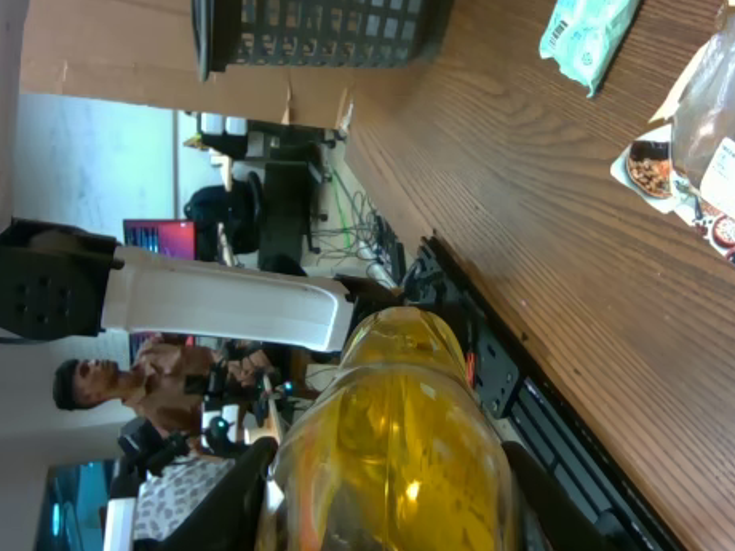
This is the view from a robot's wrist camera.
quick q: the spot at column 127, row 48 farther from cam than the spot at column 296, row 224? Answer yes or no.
No

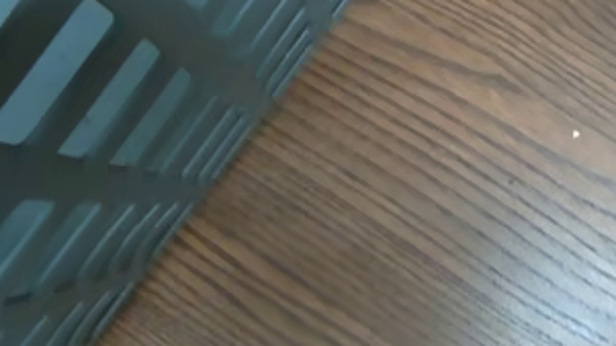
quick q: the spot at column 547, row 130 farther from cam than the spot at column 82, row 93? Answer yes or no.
Yes

